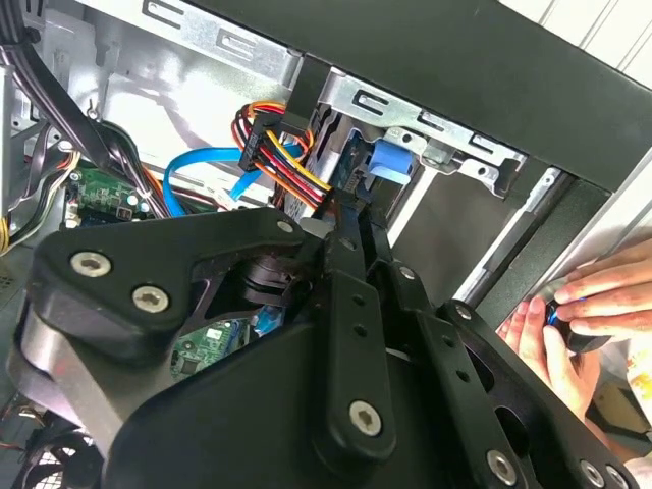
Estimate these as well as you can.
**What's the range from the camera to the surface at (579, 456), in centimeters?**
That's 8.0 centimeters.

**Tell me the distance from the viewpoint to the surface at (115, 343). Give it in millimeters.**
Estimated at 66 millimeters.

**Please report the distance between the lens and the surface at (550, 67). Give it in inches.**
That's 5.2 inches.

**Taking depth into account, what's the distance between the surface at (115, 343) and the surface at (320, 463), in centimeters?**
That's roughly 3.8 centimeters.

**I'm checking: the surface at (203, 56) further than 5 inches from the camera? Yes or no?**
yes

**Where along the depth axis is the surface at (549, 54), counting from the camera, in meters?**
The surface at (549, 54) sits about 0.129 meters away.

